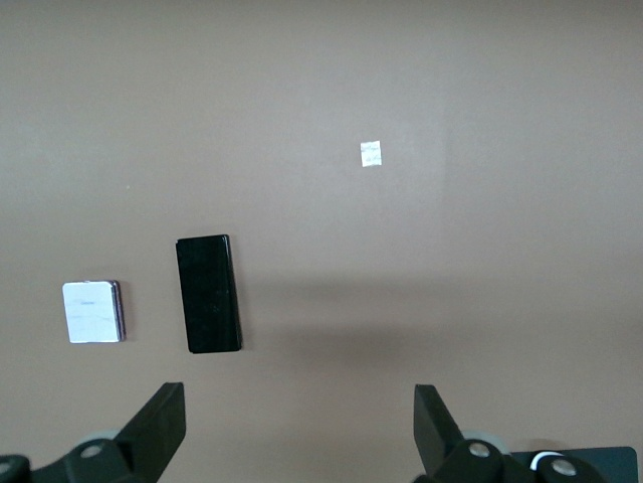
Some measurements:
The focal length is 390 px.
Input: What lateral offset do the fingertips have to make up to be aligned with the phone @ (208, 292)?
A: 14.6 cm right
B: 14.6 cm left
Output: B
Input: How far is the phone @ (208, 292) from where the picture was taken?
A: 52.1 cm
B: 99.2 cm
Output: A
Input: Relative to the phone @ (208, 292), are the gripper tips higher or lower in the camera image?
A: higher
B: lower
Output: B
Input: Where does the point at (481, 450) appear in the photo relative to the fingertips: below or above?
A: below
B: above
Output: A
